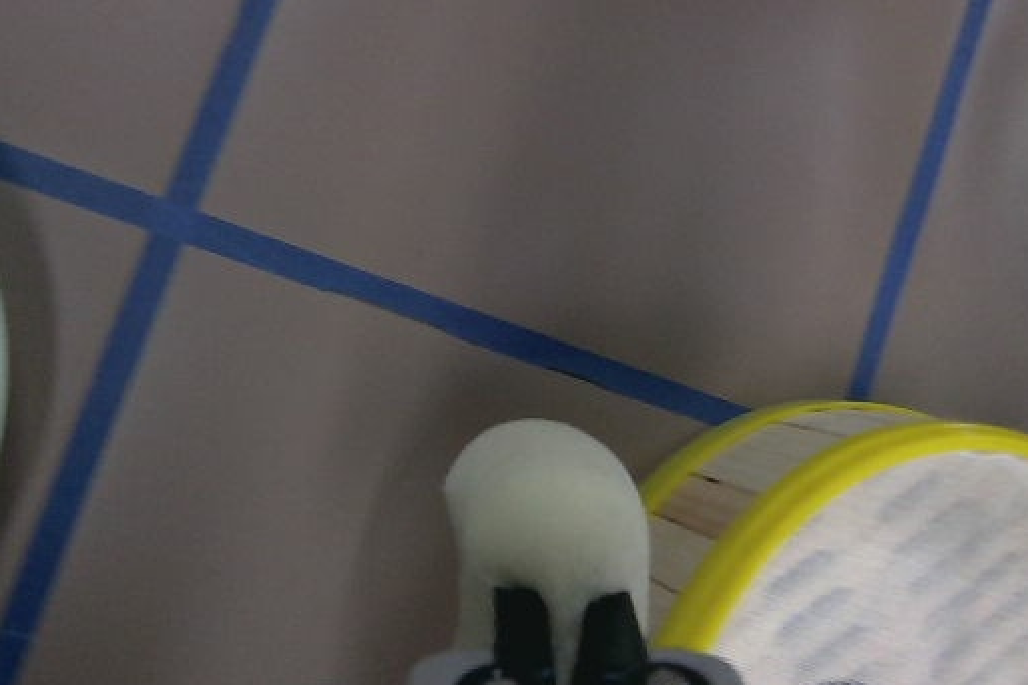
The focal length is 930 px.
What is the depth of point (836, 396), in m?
0.335
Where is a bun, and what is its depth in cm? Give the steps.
Location: (545, 505)
Edges: (458, 563), (650, 549)
Span in the image = √((650 − 458)² + (563 − 549)²) = 193 px
Physical span ≈ 3.5 cm
Depth = focal length × physical span ÷ span in the image = 930 × 3.5 ÷ 193 = 16.9 cm
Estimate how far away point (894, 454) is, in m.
0.265
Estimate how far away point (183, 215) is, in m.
0.264
